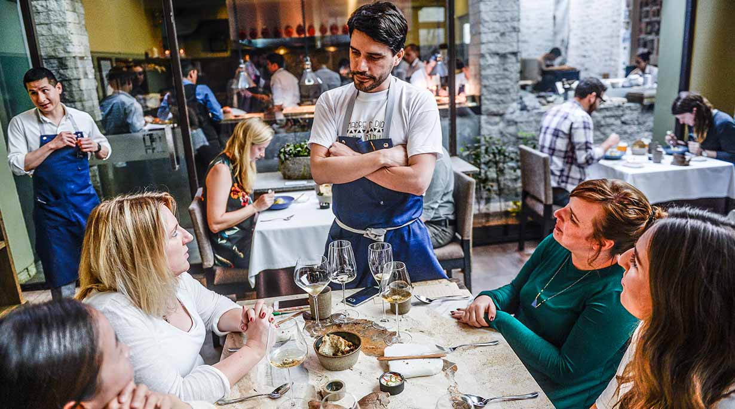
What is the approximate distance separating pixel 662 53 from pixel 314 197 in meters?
4.47

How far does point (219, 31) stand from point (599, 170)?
386 cm

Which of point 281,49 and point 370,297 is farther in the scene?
point 281,49

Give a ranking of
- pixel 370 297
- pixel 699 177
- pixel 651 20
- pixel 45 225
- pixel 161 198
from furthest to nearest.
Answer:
pixel 651 20 → pixel 699 177 → pixel 45 225 → pixel 370 297 → pixel 161 198

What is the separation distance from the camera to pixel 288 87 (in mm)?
5438

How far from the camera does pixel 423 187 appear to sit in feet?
6.76

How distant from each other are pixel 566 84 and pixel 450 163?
10.9 feet

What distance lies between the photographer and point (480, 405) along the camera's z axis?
4.04ft

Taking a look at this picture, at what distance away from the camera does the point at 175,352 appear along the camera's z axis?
1.44m

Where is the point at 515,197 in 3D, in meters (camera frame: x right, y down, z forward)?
(1.60, -0.08, 5.36)

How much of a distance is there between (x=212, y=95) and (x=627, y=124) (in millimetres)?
4548

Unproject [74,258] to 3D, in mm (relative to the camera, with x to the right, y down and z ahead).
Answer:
(-2141, 395, 3621)

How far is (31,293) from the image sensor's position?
4.33m

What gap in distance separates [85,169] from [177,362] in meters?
2.77

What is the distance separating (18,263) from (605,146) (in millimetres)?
5230

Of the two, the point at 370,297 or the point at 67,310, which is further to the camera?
the point at 370,297

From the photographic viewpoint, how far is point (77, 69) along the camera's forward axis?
4203mm

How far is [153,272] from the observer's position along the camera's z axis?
1.41m

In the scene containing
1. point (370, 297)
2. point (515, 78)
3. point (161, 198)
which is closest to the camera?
point (161, 198)

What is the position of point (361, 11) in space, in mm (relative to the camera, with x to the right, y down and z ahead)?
(-25, -757, 1946)

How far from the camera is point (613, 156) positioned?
14.7 ft

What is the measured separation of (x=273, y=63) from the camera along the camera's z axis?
5660 millimetres
